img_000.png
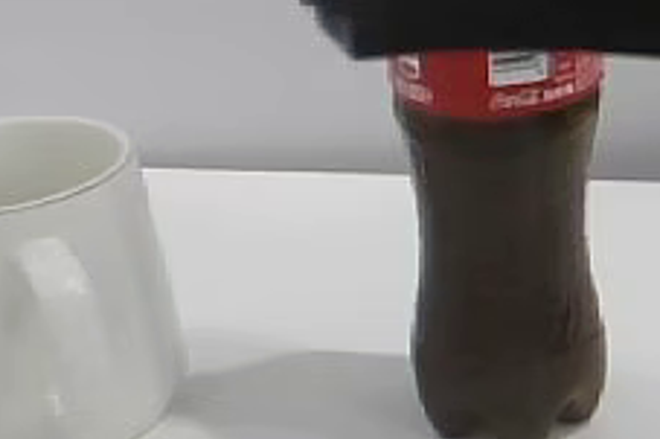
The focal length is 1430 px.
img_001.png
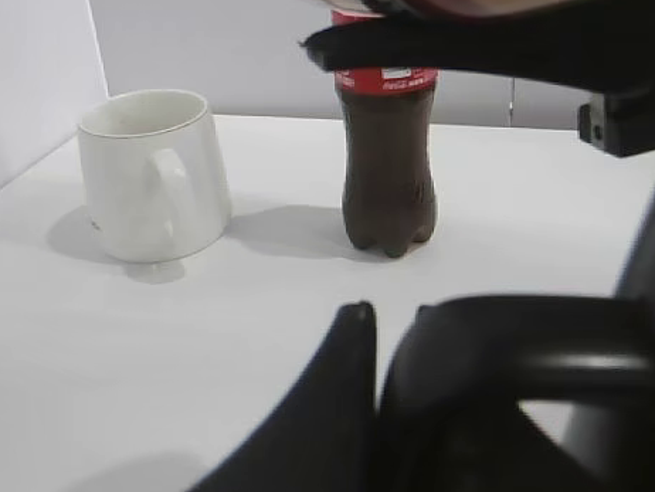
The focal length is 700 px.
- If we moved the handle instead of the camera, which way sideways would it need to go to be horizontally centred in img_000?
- right
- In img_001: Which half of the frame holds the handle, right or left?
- right
